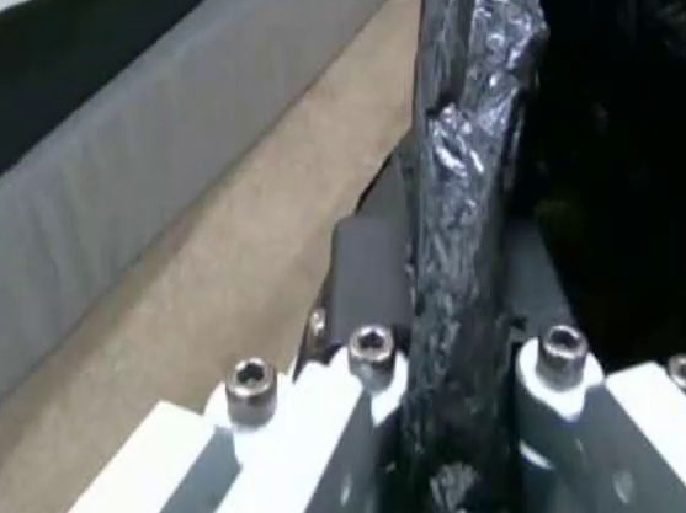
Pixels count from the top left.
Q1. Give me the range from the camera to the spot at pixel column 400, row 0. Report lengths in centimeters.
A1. 112.8 centimeters

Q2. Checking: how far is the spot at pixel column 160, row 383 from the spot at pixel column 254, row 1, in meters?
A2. 0.371 meters

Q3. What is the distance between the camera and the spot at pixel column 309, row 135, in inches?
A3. 34.4 inches

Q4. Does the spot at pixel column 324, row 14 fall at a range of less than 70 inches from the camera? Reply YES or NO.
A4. YES

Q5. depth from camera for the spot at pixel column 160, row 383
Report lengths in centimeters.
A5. 62.9 centimeters

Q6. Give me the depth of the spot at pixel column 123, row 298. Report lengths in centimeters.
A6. 68.5 centimeters

